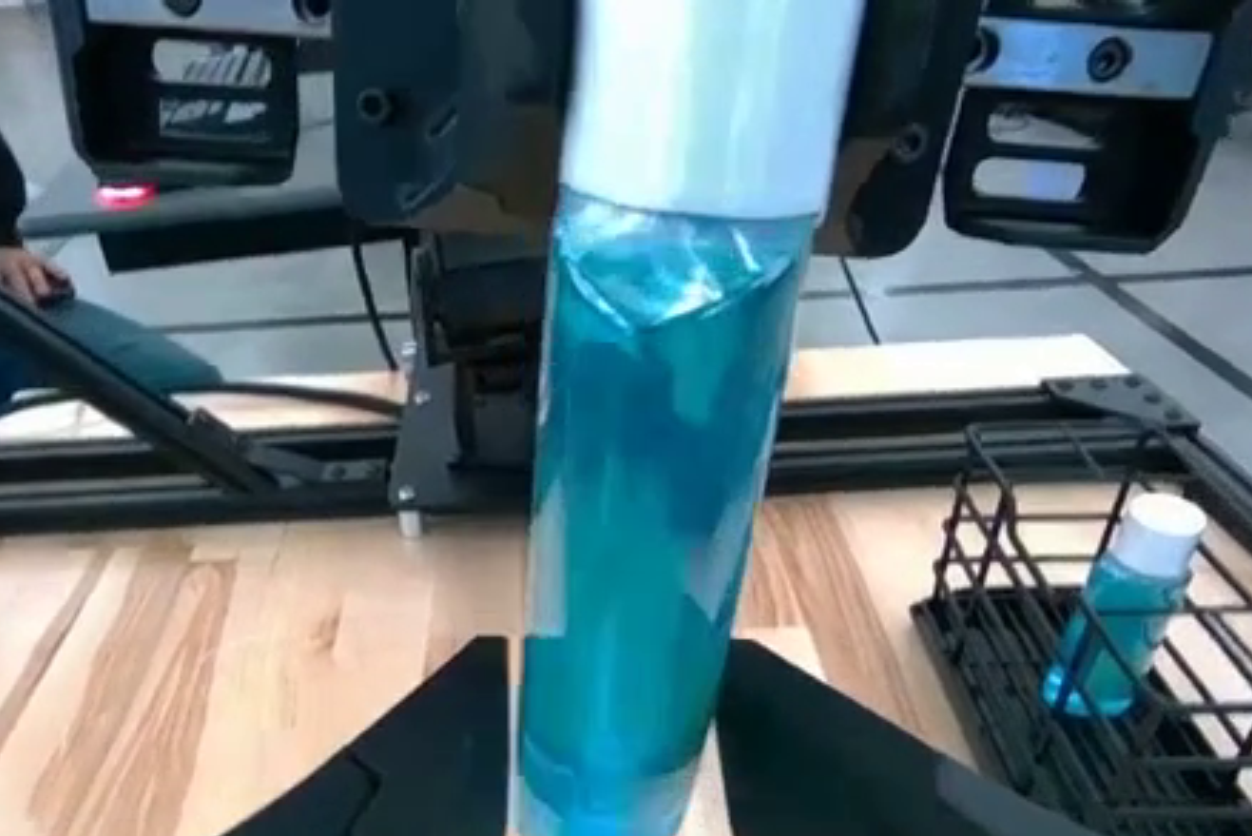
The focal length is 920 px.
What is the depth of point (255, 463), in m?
0.50
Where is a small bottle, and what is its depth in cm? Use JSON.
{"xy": [1136, 586], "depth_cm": 31.4}
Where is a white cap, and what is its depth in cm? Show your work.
Location: (1162, 517)
Edge pixels: (1143, 575), (1173, 498)
Size in pixels = sqrt((1173 - 1143)^2 + (575 - 498)^2) = 83 px
Real size ≈ 2.9 cm
Depth = focal length * real size / size in pixels = 920 * 2.9 / 83 = 32.1 cm
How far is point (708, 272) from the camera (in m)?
0.07
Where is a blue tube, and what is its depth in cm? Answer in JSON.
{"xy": [674, 283], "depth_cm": 7.0}
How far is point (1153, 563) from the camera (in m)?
0.31
